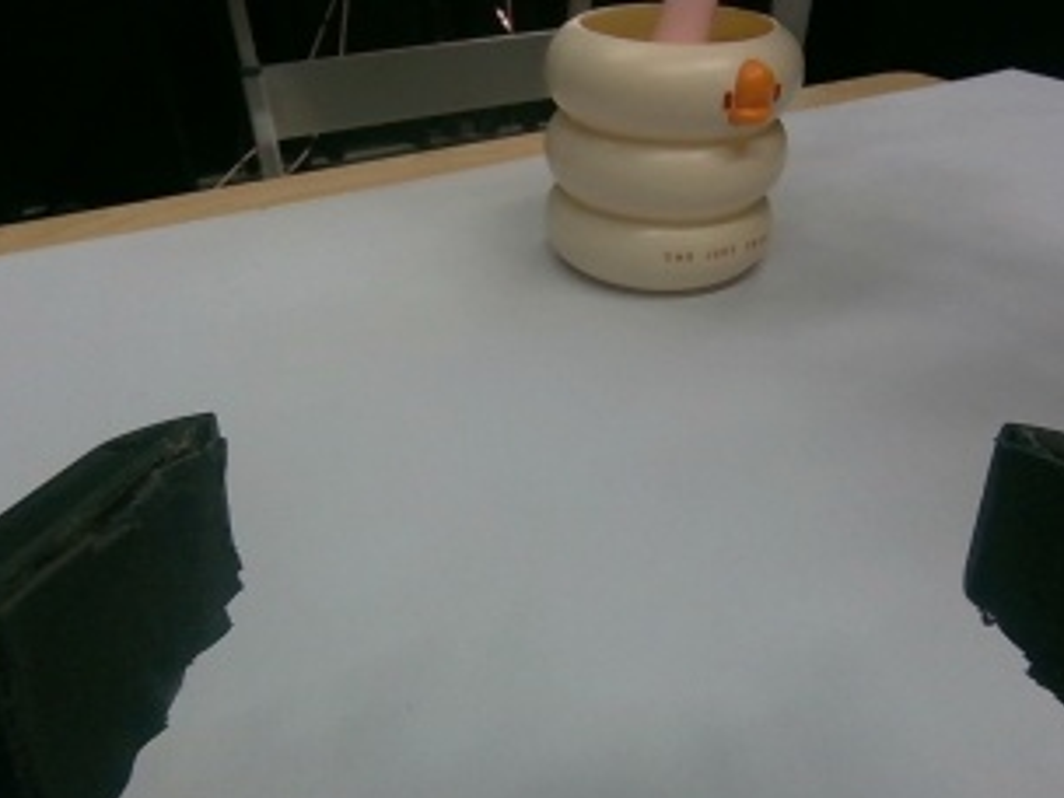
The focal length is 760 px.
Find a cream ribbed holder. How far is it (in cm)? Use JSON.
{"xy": [666, 141], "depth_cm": 28.7}
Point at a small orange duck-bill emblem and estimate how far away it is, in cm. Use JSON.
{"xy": [754, 96], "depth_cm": 27.3}
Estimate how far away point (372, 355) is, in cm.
29.5
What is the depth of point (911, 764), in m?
0.166
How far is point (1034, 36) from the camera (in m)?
0.907
